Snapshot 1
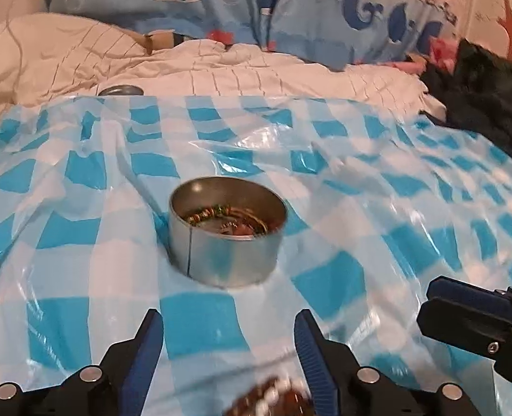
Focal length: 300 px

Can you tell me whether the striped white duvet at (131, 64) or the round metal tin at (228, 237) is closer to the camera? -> round metal tin
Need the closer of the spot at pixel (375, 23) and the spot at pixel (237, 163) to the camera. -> spot at pixel (237, 163)
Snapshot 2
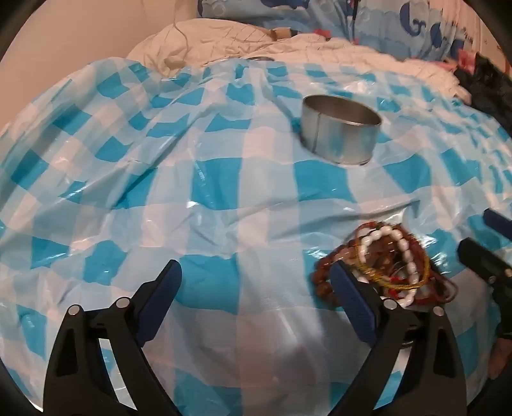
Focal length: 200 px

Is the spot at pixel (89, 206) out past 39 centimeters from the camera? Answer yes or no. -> no
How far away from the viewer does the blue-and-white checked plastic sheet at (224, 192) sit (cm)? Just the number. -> 19.0
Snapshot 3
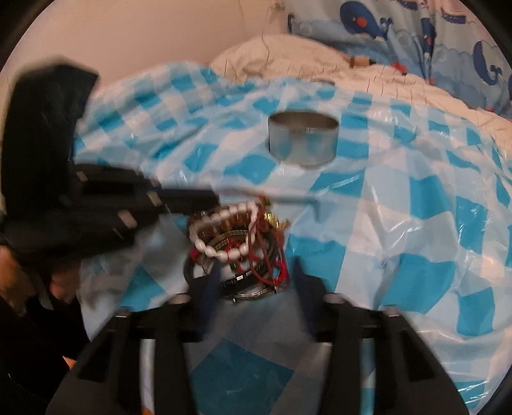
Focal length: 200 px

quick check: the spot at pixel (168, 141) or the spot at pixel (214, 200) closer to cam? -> spot at pixel (214, 200)
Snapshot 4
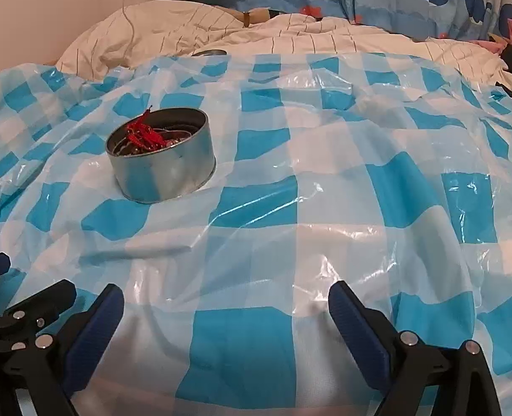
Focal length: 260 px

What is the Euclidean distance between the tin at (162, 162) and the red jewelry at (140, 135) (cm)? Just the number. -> 5.1
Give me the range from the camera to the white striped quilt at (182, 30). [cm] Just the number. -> 71.8
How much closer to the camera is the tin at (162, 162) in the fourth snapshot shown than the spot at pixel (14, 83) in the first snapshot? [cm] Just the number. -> 30.1
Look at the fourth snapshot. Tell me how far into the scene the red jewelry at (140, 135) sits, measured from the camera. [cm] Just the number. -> 21.2
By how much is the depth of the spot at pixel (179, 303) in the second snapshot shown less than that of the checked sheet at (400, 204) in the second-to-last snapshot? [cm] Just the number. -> 3.6
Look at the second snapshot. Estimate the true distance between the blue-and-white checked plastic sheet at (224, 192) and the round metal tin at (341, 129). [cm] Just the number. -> 13.3
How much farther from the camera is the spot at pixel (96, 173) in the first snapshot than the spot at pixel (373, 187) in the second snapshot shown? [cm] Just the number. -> 14.4
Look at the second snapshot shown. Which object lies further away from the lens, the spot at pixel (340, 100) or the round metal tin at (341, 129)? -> spot at pixel (340, 100)
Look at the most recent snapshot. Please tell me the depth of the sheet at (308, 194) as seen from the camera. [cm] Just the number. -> 16.9
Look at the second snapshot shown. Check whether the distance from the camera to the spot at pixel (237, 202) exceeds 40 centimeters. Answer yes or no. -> no
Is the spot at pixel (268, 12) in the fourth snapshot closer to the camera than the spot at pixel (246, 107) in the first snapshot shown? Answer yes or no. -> no
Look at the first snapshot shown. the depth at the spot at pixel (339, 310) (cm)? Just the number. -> 21.5
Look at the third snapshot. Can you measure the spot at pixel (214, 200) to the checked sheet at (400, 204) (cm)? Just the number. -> 17.3
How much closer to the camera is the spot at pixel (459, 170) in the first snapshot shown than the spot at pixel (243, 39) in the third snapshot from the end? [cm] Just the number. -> 12.1
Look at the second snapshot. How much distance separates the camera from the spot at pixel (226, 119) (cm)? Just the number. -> 26.5
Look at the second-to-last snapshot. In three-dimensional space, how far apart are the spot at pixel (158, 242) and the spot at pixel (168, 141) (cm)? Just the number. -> 24.9
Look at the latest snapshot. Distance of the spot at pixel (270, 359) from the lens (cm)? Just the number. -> 10.8
